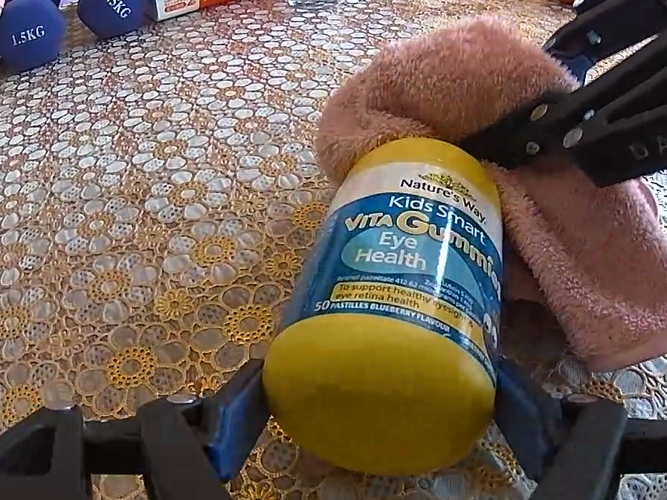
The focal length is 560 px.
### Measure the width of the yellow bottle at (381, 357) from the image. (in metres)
About 0.055 m across.

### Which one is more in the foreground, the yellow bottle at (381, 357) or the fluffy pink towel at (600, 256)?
The yellow bottle, it seems.

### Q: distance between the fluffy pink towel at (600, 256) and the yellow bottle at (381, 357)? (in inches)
Somewhere around 3.9 in.

